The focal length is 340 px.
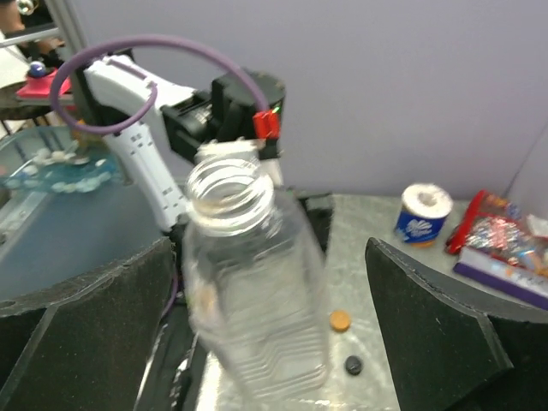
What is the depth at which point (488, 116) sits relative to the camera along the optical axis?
2.476 ft

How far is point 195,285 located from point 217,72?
636 millimetres

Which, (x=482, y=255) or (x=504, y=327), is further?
(x=482, y=255)

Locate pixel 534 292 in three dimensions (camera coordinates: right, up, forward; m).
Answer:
(0.496, -0.173, 0.649)

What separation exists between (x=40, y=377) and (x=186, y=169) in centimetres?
90.7

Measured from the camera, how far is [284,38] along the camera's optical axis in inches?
26.40

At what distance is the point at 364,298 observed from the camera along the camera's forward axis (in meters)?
0.684

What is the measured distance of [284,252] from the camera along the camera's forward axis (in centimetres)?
19.5

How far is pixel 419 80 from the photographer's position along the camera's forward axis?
70.9 centimetres

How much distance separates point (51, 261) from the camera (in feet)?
2.462

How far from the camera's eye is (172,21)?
0.664 metres

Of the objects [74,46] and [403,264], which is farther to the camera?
[74,46]

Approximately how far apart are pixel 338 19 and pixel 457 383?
69.3 cm

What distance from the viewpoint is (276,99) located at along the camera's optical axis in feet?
0.974

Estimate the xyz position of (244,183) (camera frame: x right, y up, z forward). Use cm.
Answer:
(-1.9, 1.1, 17.8)

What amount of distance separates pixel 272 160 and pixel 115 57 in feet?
1.181

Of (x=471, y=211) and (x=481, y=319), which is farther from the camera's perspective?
(x=471, y=211)

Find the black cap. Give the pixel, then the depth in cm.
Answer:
[353,365], 58.3 cm
